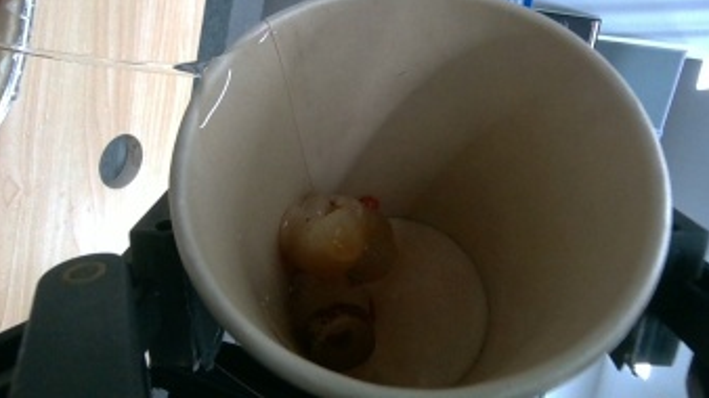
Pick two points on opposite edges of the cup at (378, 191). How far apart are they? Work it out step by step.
Actual size ≈ 7.4 cm
Edge pixels: (170, 191), (668, 191)
Size in the image = 668 − 170 = 498 px
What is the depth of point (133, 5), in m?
0.38
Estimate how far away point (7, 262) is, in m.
0.32
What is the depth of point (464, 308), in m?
0.13
